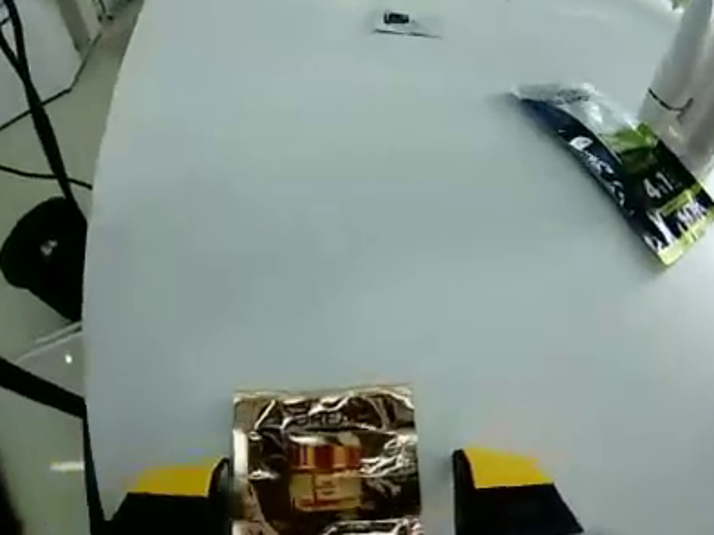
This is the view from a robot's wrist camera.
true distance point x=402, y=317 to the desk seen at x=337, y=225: 53 mm
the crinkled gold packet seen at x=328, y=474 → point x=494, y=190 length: 154 mm
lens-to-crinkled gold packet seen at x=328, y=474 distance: 115 mm
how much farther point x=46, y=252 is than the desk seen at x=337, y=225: 599 mm
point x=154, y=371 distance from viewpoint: 136 mm
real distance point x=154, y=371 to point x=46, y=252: 985 mm
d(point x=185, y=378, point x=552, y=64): 362 mm
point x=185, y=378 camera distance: 135 mm
